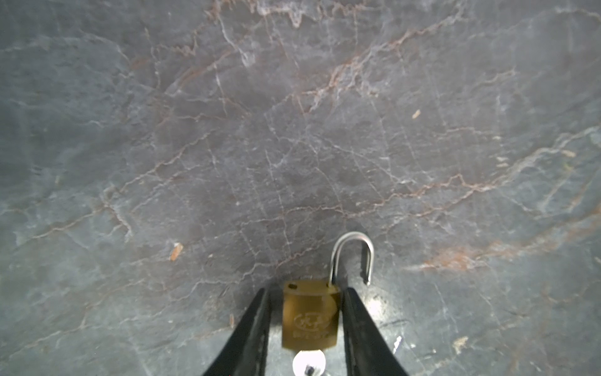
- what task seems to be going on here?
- it looks like the gripper is grabbing or handling an open padlock on a marble-look surface.
- Estimate depth: the spot near (309, 362). Give it in inches.
- Looking through the camera, the spot near (309, 362) is about 3.9 inches away.
- What's the range from the camera to the brass padlock near (309, 314) in inches?
- The depth of the brass padlock near (309, 314) is 3.4 inches.
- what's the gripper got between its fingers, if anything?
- looks like a brass padlock
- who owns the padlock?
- can't tell from the photo
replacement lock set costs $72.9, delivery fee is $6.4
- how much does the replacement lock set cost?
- the replacement lock set costs $72.9.
